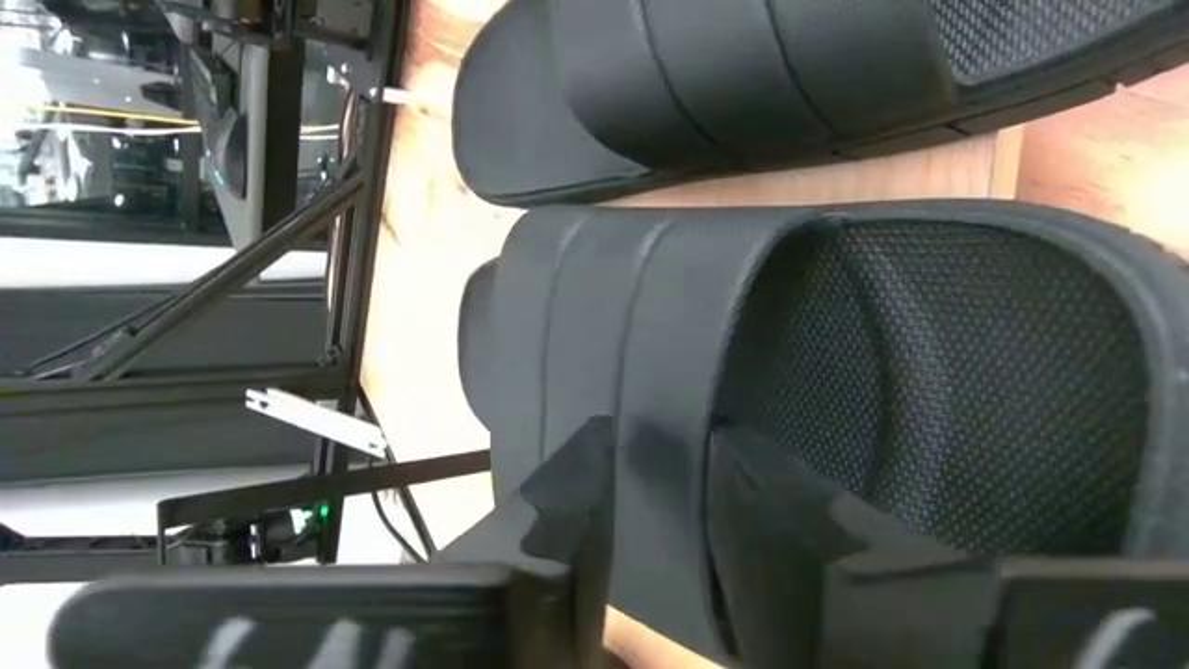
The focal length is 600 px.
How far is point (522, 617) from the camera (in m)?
0.04
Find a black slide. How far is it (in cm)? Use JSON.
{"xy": [628, 95], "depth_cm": 12.2}
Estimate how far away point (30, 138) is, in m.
2.81
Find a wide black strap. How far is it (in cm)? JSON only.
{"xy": [708, 82], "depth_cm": 11.1}
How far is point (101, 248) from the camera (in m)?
2.94
